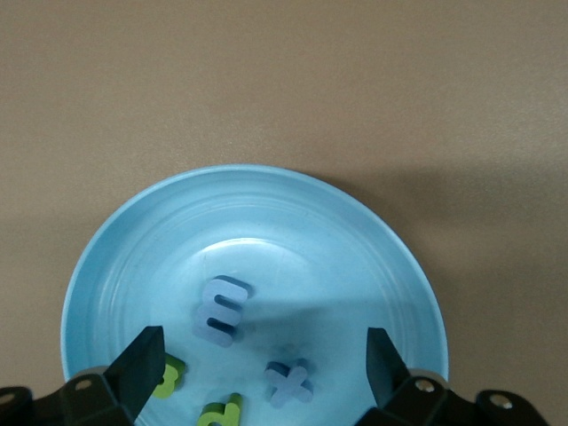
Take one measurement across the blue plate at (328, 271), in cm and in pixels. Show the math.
Actual span ≈ 18.4 cm
Opposite edges: (67, 295), (433, 295)
Span in the image = 433 - 67 = 366 px
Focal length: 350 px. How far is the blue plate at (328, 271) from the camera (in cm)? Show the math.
Depth = focal length × actual span / span in the image = 350 × 18.4 / 366 = 17.6 cm
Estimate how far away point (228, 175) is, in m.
0.168
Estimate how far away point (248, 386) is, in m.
0.198
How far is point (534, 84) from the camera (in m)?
0.170
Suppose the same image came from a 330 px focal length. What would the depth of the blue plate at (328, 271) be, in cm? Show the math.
Depth = focal length × actual span / span in the image = 330 × 18.4 / 366 = 16.6 cm
